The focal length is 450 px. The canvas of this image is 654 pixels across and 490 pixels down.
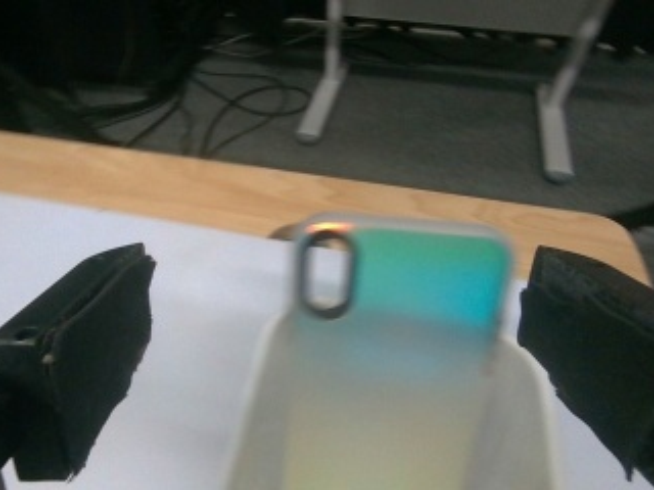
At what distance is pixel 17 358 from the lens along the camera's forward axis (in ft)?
0.19

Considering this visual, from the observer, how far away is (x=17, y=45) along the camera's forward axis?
121.0 centimetres

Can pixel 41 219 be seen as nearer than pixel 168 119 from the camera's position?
Yes

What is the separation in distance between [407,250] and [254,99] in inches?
62.53

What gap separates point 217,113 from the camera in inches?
61.12

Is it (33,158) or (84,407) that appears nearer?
(84,407)

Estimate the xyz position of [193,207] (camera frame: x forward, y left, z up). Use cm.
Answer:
(36.4, 11.2, 3.2)

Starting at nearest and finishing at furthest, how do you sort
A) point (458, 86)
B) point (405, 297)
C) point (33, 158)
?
point (405, 297)
point (33, 158)
point (458, 86)

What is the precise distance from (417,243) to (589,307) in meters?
0.07

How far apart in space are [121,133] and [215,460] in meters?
1.49

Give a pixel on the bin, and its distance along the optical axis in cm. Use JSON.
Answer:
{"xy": [266, 409], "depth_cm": 15.8}

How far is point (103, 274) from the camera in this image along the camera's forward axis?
0.245 feet

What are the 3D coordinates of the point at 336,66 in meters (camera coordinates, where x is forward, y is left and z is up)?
(1.609, -0.030, 0.646)

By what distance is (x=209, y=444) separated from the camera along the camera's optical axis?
22.4 centimetres

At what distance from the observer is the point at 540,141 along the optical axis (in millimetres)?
1504

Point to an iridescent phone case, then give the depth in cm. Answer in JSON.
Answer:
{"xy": [413, 307], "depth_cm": 15.3}

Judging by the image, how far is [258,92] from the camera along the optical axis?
5.371 feet

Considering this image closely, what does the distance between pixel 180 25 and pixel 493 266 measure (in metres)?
1.80

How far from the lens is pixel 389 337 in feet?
0.52
